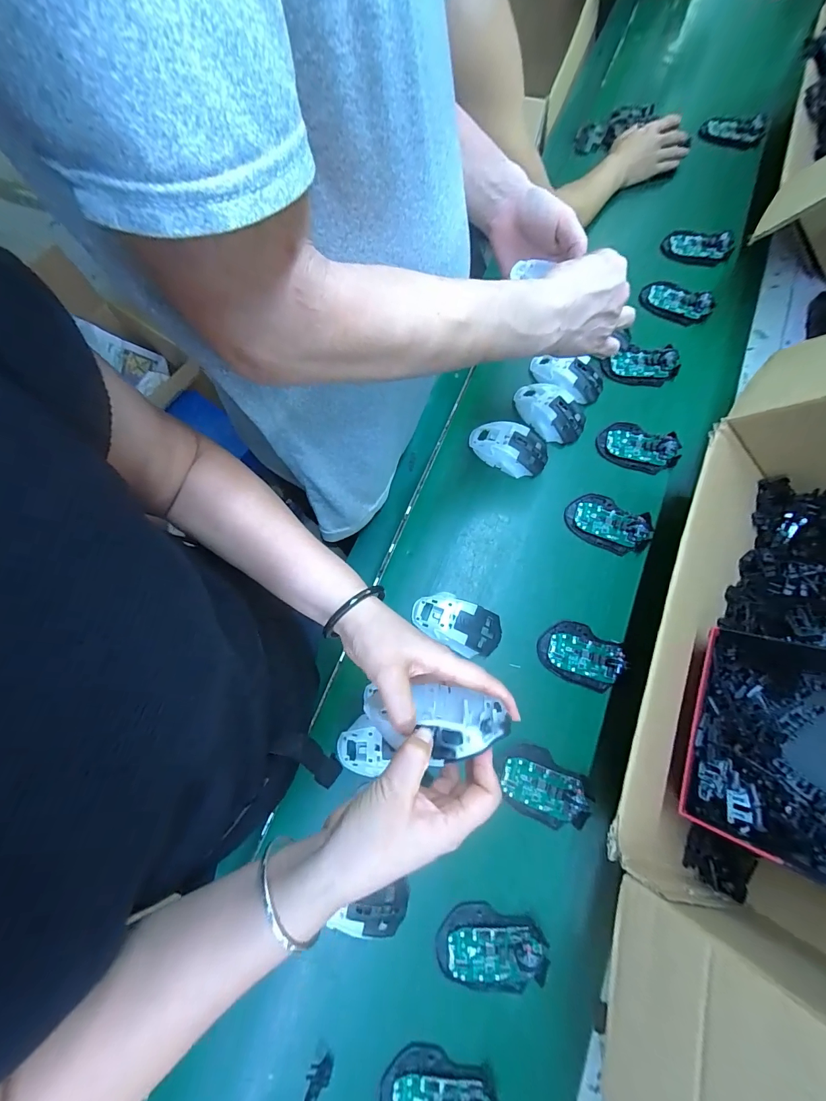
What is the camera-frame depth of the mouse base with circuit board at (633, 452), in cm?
58.2
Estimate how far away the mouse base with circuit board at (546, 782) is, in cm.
46.1
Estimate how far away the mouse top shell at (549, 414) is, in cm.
59.3
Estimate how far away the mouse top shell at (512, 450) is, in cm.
57.7
